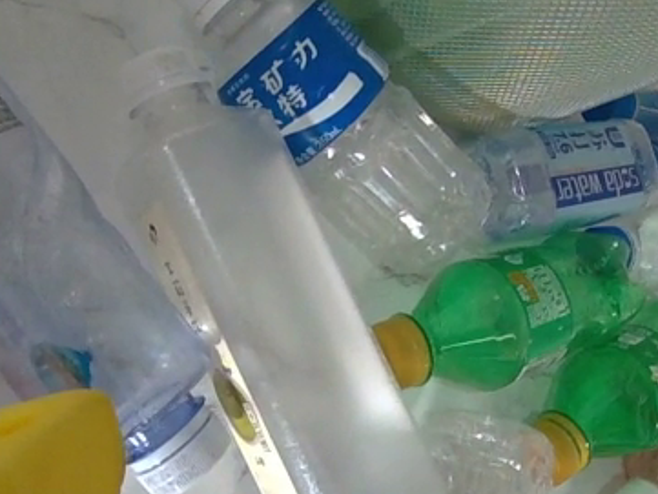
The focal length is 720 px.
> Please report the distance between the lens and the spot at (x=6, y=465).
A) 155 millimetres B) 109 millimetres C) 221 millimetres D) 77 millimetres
D
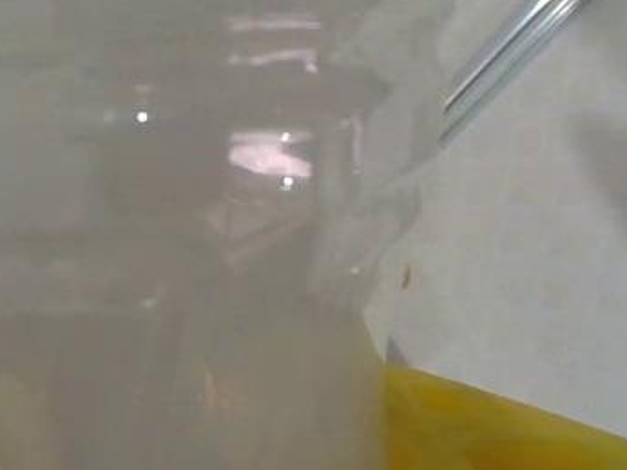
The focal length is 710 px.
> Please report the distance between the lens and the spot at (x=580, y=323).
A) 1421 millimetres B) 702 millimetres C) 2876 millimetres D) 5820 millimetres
B
